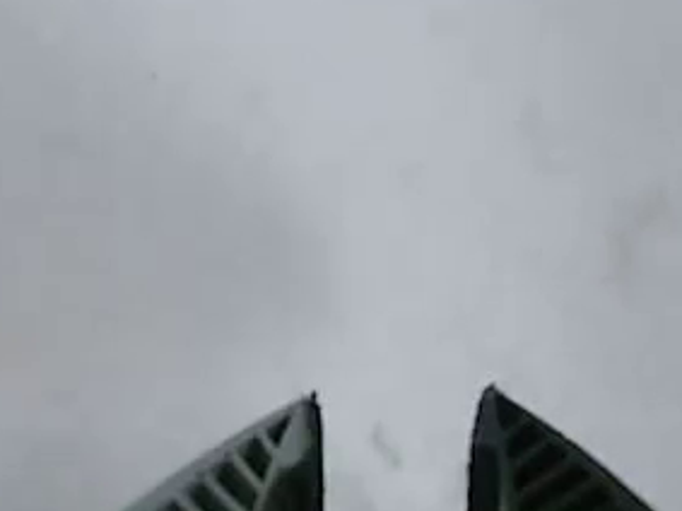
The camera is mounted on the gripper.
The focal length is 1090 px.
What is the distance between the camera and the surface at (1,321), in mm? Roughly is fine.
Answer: 167 millimeters
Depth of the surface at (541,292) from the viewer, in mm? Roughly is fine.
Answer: 171 millimeters
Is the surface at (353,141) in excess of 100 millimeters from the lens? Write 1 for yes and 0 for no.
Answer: 1
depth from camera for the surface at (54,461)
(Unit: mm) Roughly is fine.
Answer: 168 millimeters
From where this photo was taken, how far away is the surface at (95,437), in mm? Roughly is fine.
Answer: 168 millimeters
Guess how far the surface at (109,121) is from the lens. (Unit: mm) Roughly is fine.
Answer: 167 millimeters
